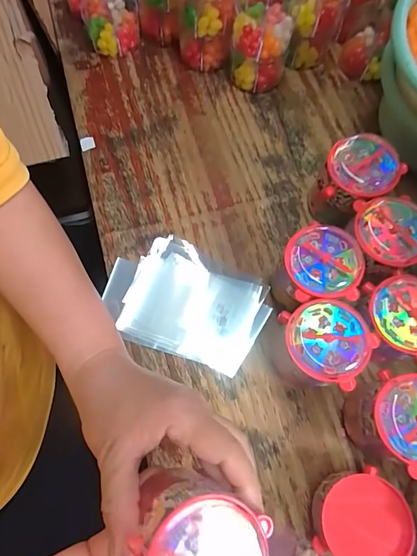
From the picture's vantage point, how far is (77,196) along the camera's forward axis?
711 mm

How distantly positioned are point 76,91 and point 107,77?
4.1 centimetres

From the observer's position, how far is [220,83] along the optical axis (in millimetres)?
458

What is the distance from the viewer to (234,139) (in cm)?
43.2

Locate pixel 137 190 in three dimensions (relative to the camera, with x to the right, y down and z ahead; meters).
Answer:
(-0.078, -0.095, 0.404)

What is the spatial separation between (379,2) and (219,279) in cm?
36.3

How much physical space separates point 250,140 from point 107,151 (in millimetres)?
165

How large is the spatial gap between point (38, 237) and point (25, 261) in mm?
19

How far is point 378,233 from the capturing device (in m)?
0.322

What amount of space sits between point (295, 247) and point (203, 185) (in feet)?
0.476

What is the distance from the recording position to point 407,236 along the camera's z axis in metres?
0.322

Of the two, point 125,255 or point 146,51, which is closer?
point 125,255

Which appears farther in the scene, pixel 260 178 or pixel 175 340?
pixel 260 178

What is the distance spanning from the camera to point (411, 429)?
265 mm

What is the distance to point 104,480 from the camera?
0.638 ft

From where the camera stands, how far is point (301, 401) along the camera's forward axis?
33.0 cm

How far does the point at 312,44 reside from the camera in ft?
1.447

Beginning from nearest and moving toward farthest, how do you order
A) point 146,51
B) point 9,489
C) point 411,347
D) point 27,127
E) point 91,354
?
point 91,354
point 411,347
point 9,489
point 27,127
point 146,51

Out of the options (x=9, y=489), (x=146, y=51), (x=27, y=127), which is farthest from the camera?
(x=146, y=51)

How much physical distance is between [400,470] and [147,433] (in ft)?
0.776

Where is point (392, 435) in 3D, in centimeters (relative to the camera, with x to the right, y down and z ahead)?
(13.2, 11.4, 26.3)

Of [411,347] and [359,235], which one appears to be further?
[359,235]

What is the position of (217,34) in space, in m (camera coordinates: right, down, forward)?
(0.009, -0.266, 0.422)
